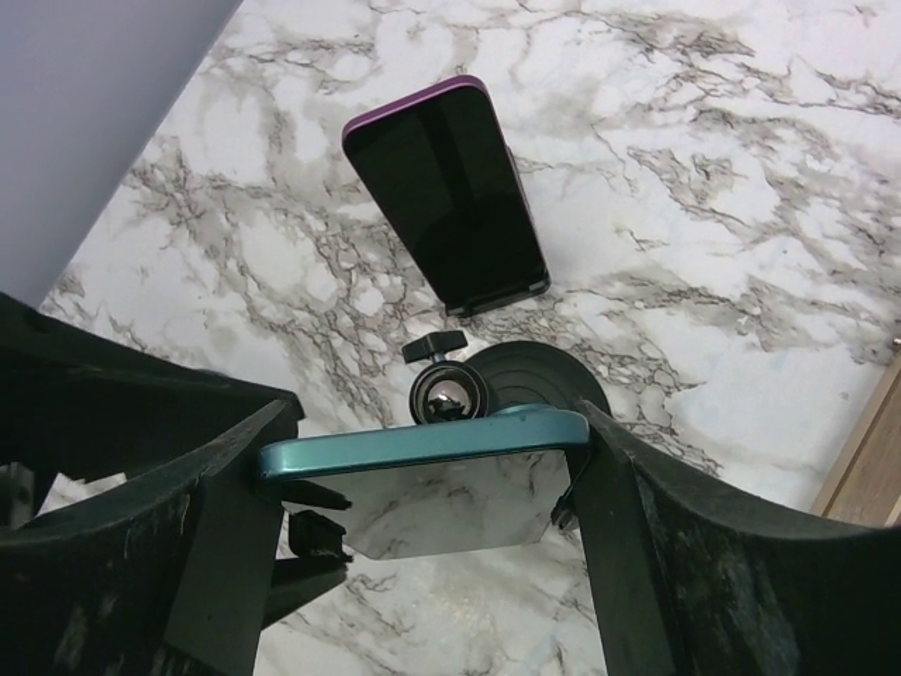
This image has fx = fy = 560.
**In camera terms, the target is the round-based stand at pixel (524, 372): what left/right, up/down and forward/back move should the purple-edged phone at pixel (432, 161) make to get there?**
0.054 meters right; 0.106 meters down; 0.077 meters forward

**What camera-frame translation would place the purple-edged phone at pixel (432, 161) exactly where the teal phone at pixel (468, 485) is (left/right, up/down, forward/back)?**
0.013 meters right; 0.119 meters down; 0.140 meters back

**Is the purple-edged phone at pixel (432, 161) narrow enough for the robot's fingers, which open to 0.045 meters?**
Nope

